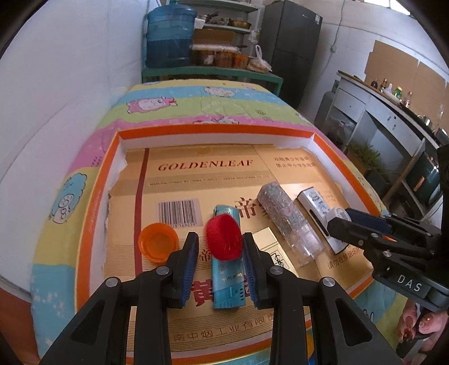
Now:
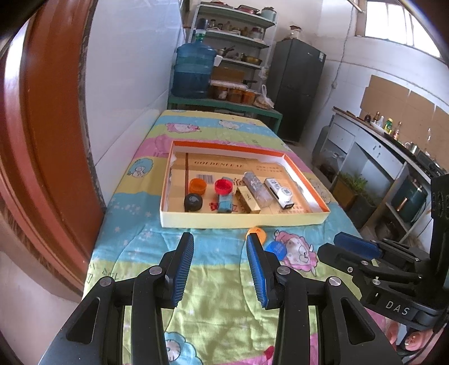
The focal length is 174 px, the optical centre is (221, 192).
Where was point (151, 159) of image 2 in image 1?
[86, 175]
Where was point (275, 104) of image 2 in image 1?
[272, 67]
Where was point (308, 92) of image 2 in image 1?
[305, 56]
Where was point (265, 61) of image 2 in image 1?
[254, 25]
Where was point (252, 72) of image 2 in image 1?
[241, 37]
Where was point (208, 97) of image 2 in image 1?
[191, 64]
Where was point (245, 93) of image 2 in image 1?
[235, 55]
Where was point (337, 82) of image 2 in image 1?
[336, 47]
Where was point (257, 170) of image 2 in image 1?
[278, 166]
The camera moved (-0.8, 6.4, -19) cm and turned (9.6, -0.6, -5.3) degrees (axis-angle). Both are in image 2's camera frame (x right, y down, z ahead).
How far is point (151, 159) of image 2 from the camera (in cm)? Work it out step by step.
Match in image 1: (86, 175)
Lens distortion: too large to triangulate
Depth ≈ 36.1 cm
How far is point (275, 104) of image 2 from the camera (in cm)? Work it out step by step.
Match in image 1: (272, 67)
Lens distortion: too large to triangulate
Depth ≈ 192.0 cm
